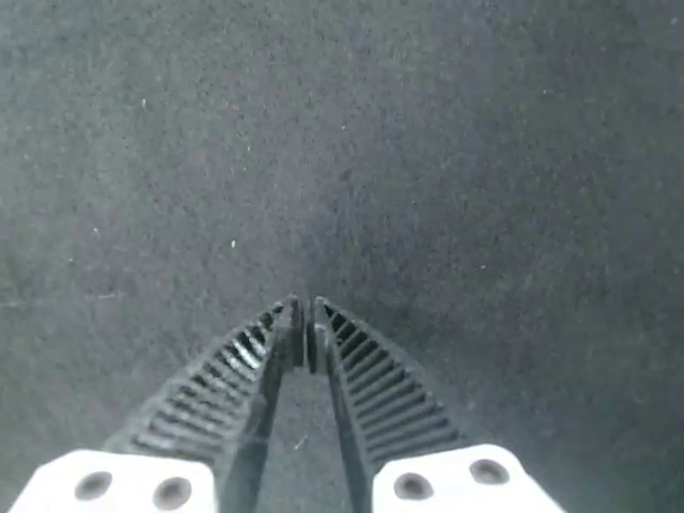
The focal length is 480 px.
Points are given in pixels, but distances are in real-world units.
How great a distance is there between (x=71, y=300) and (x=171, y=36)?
0.271 ft

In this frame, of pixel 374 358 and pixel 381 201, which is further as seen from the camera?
pixel 381 201

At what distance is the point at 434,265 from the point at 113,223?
94mm

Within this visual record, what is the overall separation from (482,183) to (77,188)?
117 millimetres

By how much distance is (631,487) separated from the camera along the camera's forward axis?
0.135 meters

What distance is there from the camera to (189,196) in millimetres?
141

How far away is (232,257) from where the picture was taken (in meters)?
0.140

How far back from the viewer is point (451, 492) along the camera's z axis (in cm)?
7.2

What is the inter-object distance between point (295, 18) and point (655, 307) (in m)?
0.129

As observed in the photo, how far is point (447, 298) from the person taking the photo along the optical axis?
136 mm

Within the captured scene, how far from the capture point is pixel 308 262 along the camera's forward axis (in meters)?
0.138

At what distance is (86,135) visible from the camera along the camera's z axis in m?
0.143

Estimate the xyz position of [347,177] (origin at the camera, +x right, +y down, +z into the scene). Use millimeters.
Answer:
(3, -20, 138)

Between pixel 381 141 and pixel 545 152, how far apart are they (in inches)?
1.80

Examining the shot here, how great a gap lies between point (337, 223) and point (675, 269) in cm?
9.4

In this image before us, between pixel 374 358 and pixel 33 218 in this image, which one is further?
pixel 33 218

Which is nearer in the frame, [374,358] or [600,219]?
[374,358]

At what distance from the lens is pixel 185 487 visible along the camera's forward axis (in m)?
0.073

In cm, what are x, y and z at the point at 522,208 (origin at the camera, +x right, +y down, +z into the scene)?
(5.2, -1.1, 13.6)

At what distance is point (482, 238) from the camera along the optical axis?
13.6 cm

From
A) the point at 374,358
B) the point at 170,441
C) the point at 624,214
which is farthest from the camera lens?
the point at 624,214

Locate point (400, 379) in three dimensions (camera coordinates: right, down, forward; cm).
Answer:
(1.3, 2.6, 9.8)

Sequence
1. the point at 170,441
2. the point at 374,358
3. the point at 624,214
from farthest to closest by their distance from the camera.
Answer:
the point at 624,214
the point at 374,358
the point at 170,441
